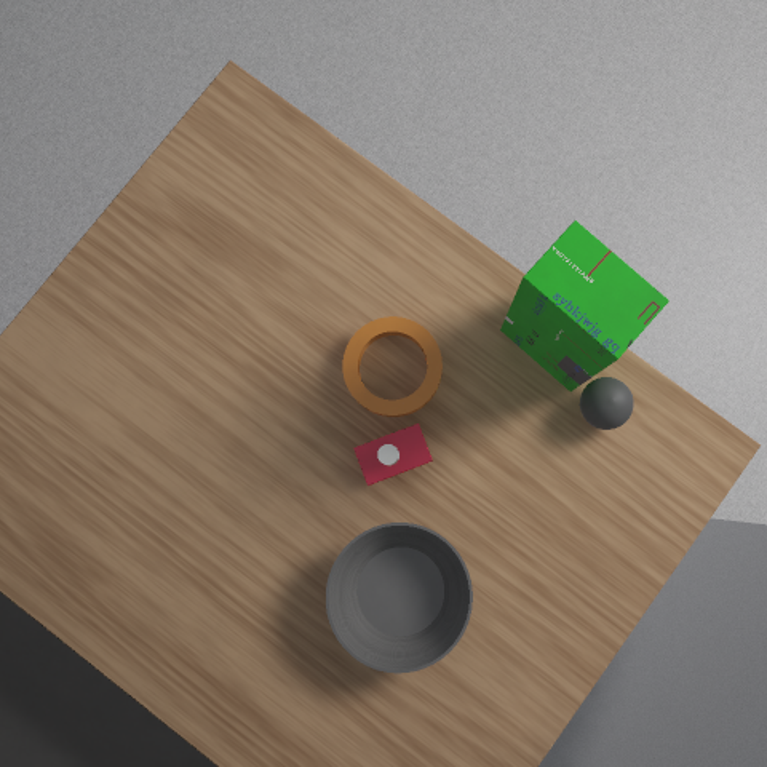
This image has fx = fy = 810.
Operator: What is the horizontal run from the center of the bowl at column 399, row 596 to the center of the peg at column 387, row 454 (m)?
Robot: 0.145
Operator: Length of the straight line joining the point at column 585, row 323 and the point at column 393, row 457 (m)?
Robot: 0.271
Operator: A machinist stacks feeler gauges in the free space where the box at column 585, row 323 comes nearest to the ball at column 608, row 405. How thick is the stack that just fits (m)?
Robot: 0.007
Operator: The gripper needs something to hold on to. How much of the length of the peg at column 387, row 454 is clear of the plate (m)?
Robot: 0.029
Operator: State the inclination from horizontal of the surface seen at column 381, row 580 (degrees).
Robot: 0
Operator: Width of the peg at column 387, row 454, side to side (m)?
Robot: 0.022
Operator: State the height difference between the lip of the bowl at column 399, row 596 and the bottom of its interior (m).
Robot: 0.044
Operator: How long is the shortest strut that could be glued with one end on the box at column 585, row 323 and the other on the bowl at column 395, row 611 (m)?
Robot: 0.212
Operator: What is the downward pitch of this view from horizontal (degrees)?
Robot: 82
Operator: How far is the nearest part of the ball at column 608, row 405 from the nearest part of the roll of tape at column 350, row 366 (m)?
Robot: 0.153
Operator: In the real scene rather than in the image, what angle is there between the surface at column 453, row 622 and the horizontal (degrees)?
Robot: 60
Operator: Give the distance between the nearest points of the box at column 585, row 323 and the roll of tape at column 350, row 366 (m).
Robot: 0.073
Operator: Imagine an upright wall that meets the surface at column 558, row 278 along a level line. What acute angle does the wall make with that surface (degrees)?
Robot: 90
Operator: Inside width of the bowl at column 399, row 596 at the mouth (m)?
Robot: 0.144
